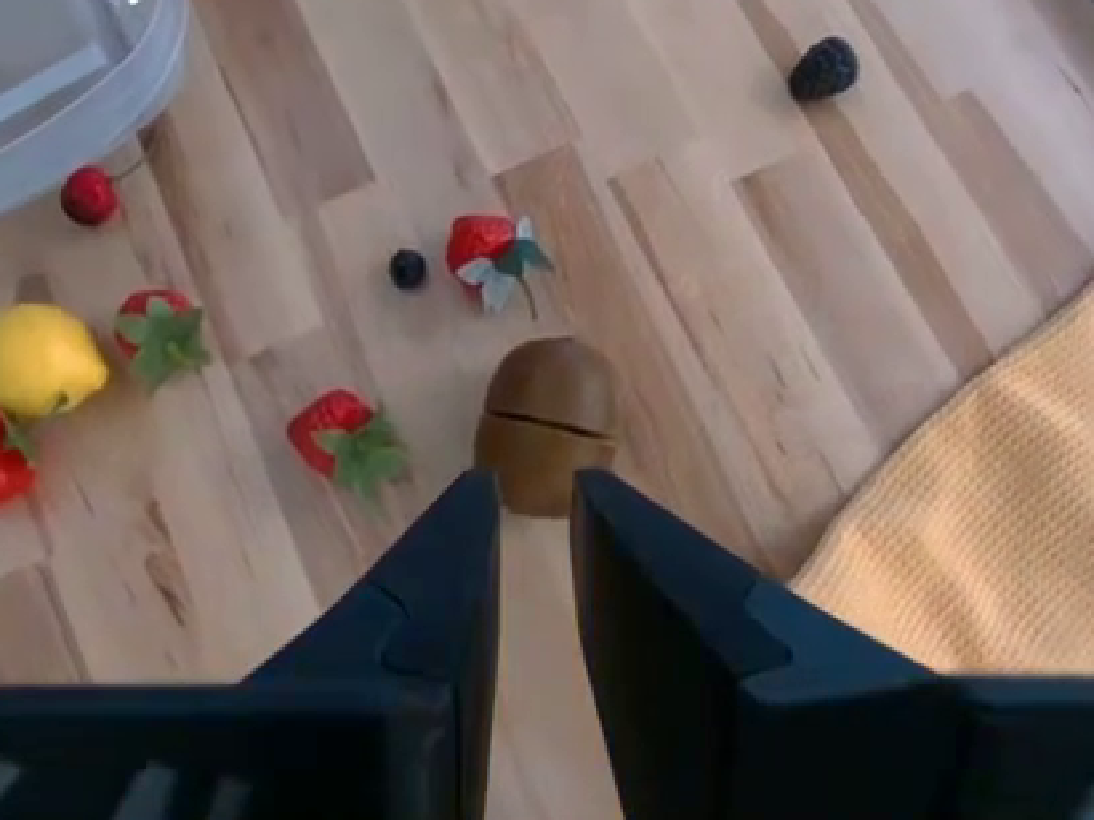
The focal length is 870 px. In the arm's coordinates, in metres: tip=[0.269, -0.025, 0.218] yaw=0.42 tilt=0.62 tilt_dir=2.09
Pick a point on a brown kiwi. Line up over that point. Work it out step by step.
Brown kiwi: at (547, 400)
Spot straight below the gripper: (528, 561)
Offset right in the image ≈ 0.007 m
Offset up in the image ≈ 0.053 m
Image right, in the arm's axes = (cos(yaw), sin(yaw)) = (cos(0.42), sin(0.42)) = (0.913, 0.408)
Image up, in the arm's axes = (-sin(yaw), cos(yaw)) = (-0.408, 0.913)
Move = offset right × image right + offset up × image up = 0.007 × (0.913, 0.408) + 0.053 × (-0.408, 0.913) = (-0.015, 0.051) m
New position = tip + move = (0.269, -0.025) + (-0.015, 0.051) = (0.254, 0.026) m
Distance to move = √((-0.015)² + 0.051²) = 0.053 m
Lined up to begin with (within 0.02 m)? 0.053 ≥ 0.02, so no
